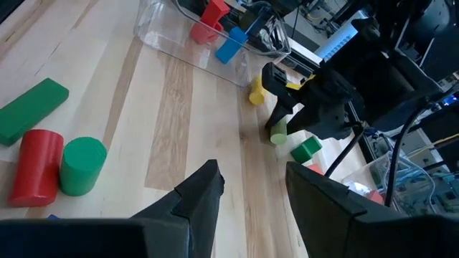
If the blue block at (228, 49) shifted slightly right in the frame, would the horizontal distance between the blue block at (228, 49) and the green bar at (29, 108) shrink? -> no
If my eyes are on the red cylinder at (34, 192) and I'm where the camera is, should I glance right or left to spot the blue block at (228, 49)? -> right
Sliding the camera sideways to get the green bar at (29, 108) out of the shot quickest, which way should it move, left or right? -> right
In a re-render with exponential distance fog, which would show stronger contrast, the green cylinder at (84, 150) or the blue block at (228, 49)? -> the green cylinder
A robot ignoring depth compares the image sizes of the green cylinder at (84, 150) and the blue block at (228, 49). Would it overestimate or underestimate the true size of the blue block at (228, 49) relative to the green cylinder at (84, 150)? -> underestimate
